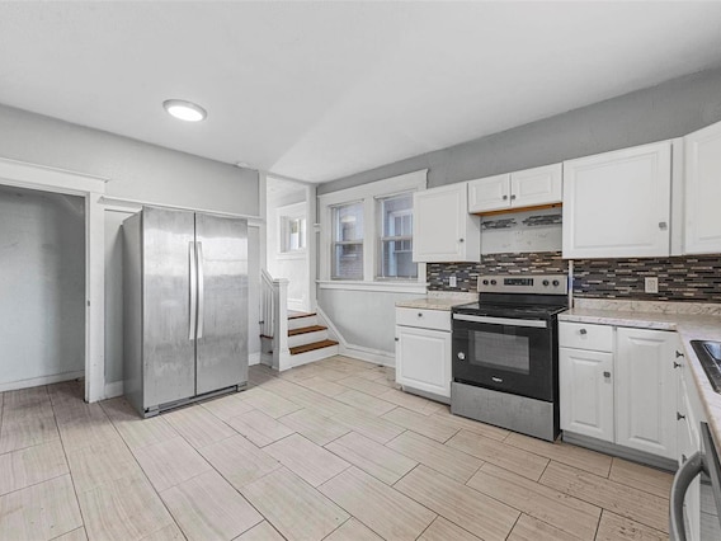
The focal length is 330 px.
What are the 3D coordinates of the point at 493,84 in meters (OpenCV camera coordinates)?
(0.94, -1.32, 2.34)

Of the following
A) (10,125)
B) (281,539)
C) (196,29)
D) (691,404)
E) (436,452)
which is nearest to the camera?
(691,404)

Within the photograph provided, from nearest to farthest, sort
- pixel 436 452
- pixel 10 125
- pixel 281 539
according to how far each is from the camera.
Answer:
pixel 281 539 → pixel 436 452 → pixel 10 125

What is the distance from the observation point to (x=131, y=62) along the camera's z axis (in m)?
2.07

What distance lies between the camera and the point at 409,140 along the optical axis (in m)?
3.36

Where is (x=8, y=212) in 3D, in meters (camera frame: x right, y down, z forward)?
(-3.60, -0.59, 3.43)

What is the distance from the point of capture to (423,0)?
1.60 metres

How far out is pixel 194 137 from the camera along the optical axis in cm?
322

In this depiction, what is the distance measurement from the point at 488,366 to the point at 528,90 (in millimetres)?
2078

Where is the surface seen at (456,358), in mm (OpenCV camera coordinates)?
(799, 734, 2748)

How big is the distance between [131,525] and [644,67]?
3938 millimetres

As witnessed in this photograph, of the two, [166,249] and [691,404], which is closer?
[691,404]

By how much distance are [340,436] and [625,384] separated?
1.89 m

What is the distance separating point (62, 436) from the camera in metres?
2.45

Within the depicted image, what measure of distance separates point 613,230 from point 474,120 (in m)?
1.43

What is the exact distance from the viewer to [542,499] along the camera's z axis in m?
1.73

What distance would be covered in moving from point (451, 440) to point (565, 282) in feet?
5.06

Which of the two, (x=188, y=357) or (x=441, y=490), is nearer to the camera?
(x=441, y=490)

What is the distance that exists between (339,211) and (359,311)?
1.54 metres

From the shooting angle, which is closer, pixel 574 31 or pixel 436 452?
pixel 574 31

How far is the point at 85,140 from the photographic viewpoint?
3.01 metres

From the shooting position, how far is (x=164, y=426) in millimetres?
2624

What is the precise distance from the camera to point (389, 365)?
4.09 meters
